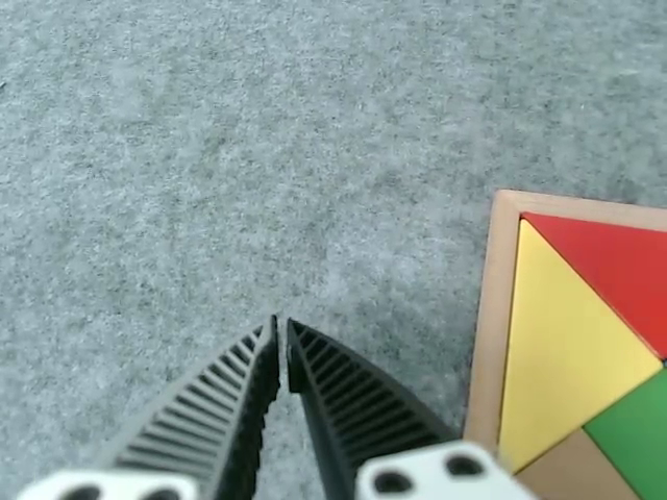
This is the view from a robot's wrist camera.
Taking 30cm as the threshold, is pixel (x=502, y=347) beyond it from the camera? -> No.
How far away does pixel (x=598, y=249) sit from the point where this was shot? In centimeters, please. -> 18cm.
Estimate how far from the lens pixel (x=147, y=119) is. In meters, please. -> 0.25m.
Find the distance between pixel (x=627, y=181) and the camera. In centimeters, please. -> 20cm.
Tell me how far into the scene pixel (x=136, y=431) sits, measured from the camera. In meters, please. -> 0.09m.
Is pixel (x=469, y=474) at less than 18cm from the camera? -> Yes.
